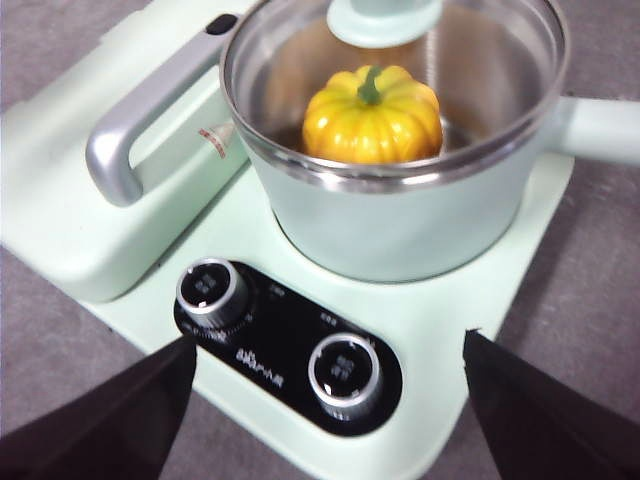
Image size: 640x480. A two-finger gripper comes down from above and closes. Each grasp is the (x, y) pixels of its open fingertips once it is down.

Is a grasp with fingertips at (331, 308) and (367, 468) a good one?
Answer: No

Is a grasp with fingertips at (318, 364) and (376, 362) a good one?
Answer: No

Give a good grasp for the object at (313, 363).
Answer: [[297, 340], [404, 422]]

